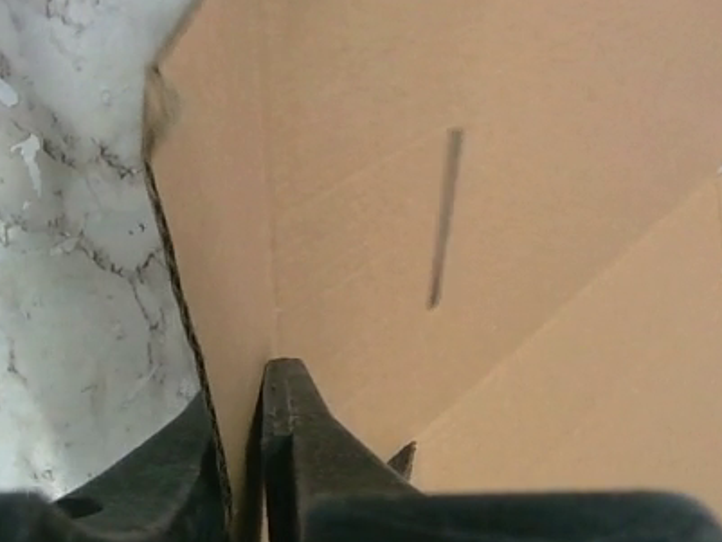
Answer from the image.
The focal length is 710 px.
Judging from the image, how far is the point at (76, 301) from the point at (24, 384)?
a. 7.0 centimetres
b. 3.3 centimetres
b
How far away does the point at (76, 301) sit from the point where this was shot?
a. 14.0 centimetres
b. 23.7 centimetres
b
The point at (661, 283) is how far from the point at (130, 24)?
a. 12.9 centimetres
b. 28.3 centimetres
b
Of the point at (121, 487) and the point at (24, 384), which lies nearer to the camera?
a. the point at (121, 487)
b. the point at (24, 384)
a
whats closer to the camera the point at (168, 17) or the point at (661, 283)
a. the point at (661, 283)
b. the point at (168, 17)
b
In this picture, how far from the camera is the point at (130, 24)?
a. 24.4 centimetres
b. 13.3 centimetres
a
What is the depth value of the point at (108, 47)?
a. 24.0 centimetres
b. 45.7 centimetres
a
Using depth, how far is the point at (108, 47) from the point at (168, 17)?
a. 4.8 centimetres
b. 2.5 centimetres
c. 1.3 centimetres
b
